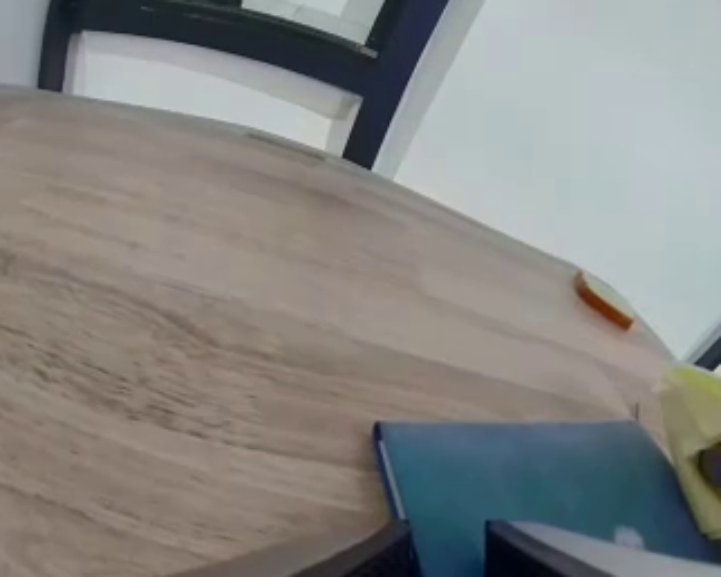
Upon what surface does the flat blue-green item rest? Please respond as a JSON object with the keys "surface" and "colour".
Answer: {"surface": "table", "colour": "light brown"}
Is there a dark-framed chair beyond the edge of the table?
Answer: Yes, there is.
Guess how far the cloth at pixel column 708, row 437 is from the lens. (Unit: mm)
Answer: ~112 millimetres
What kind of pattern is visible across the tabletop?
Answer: A streaky wood grain
